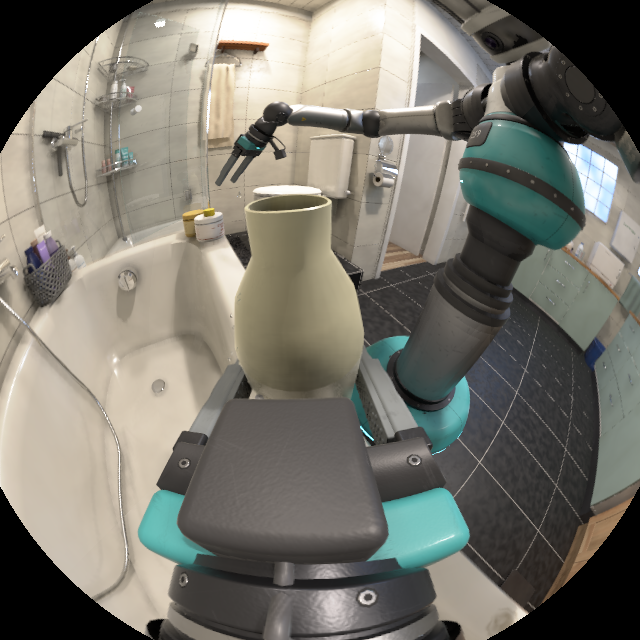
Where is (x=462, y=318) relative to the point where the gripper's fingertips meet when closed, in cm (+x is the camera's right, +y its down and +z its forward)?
(23.2, -2.5, 11.8)

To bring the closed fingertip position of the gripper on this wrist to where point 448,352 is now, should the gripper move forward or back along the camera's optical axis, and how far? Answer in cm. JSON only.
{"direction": "forward", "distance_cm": 16.0}

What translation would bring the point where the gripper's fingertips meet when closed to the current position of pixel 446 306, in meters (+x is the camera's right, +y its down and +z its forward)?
(0.214, -0.044, 0.138)

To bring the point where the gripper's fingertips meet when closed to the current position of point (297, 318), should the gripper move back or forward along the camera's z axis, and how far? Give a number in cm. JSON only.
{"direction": "back", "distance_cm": 9.5}

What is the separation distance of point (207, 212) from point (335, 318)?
66.1cm

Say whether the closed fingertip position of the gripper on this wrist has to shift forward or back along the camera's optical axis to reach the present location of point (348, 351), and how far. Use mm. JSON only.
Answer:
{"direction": "back", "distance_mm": 79}

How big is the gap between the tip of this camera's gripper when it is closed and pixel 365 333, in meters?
1.040

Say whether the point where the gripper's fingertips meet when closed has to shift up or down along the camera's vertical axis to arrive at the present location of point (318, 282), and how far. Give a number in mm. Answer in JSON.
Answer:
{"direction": "up", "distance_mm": 35}

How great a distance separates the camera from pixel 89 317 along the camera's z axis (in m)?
0.484

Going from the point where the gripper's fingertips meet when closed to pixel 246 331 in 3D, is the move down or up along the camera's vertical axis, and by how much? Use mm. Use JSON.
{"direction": "up", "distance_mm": 18}

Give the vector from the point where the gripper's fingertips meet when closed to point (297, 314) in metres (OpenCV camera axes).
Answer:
(0.005, -0.025, -0.095)

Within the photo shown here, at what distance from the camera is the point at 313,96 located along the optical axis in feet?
3.406

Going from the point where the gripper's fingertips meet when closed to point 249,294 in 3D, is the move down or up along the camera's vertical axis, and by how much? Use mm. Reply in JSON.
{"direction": "up", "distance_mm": 32}

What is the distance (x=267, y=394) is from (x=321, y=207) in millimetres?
81

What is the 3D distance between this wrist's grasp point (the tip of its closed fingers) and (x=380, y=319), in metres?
1.173

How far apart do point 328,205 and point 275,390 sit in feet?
0.244

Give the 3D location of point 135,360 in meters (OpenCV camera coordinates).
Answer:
(-0.751, 0.165, 0.650)

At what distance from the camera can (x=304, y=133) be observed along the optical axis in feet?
4.304

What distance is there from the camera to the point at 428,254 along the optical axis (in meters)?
2.079

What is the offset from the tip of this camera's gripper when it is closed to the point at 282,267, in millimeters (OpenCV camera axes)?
(0, -40, -99)
